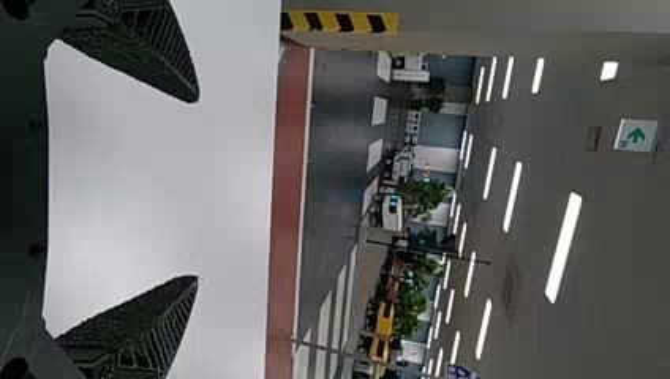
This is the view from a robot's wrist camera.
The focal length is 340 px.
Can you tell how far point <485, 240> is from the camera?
approximately 781.5 centimetres
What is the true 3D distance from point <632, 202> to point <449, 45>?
approximately 198.8 centimetres
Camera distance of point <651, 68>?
approximately 270.8 centimetres
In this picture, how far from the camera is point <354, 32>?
approximately 204.0 centimetres
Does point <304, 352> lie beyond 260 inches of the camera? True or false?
false
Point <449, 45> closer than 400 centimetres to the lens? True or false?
true
